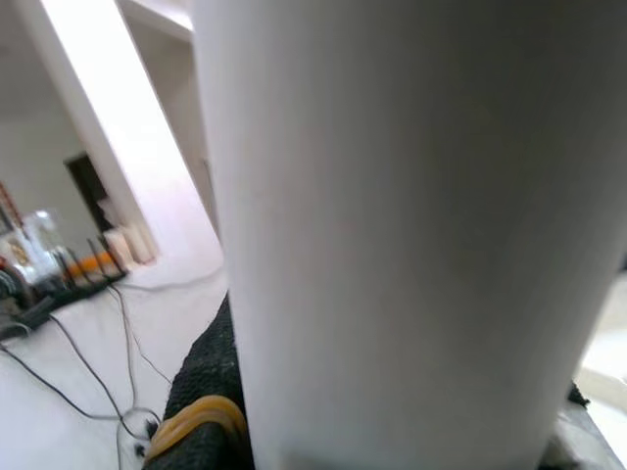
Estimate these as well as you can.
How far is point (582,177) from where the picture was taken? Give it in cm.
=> 4.5 cm
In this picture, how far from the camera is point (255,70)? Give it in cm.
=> 4.6 cm
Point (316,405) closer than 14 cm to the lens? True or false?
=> true
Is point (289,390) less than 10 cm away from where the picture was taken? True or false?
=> true
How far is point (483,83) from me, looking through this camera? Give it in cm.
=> 4.2 cm
